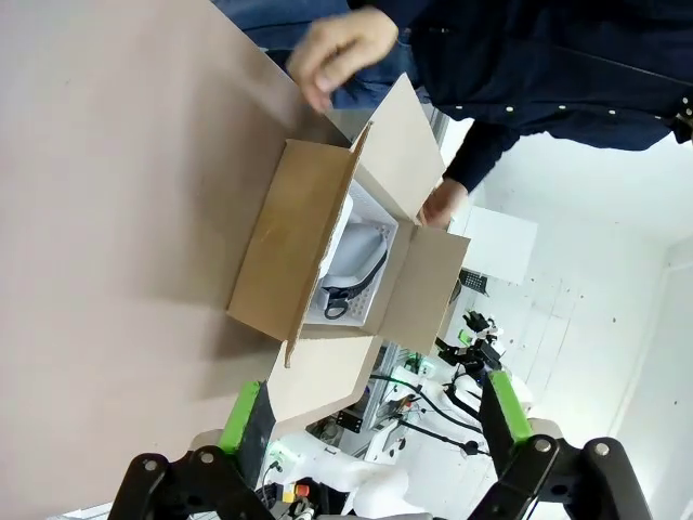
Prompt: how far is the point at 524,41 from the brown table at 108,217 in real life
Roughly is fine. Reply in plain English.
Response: 605 millimetres

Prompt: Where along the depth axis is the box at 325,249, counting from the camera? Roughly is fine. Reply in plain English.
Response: About 447 millimetres.

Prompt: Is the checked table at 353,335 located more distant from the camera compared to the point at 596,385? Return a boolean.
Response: I can't spot any checked table.

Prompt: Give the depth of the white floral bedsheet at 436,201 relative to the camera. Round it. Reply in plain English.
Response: This photo doesn't show any white floral bedsheet.

